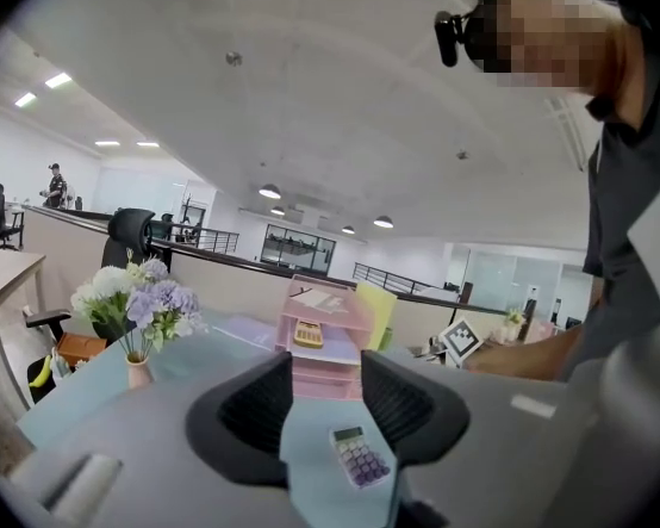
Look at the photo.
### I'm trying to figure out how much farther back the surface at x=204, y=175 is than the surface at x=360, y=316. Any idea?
Estimated 2646mm.

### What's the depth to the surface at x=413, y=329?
The surface at x=413, y=329 sits about 1077mm away.

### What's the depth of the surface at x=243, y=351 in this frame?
I'd say 551mm.

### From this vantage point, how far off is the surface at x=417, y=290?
Close to 4845mm.

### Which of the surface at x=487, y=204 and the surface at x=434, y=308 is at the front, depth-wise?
It's the surface at x=434, y=308.

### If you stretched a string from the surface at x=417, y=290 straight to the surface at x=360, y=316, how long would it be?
Estimated: 4987mm.

